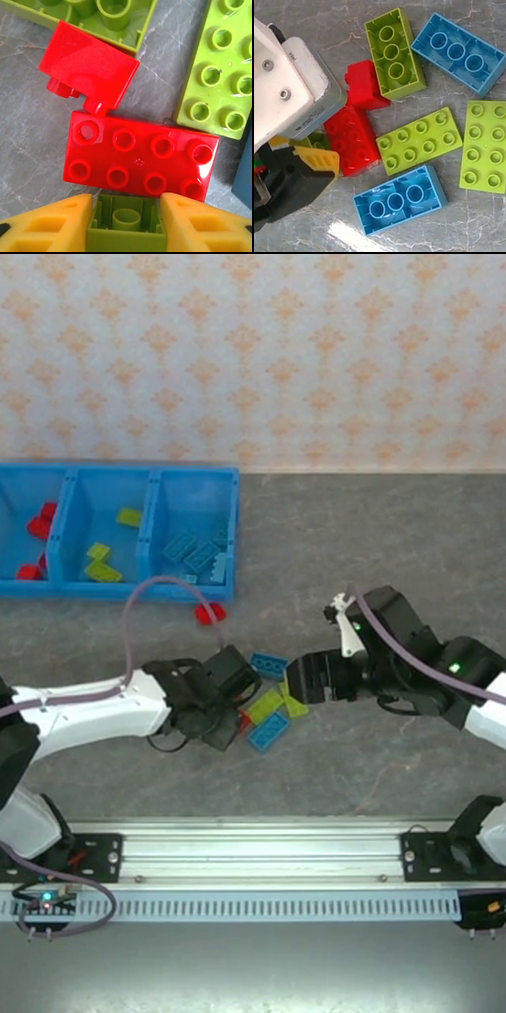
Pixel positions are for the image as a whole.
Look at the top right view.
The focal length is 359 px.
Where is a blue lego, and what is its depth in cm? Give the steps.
Location: (399, 198)
Edges: (358, 214), (440, 183)
Apparent size = sqrt((440 - 358)^2 + (214 - 183)^2) = 88 px
Real size: about 6.7 cm
Distance = focal length * real size / apparent size = 359 * 6.7 / 88 = 27.3 cm
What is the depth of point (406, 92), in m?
0.28
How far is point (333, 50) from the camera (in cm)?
32.6
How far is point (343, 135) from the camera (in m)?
0.29
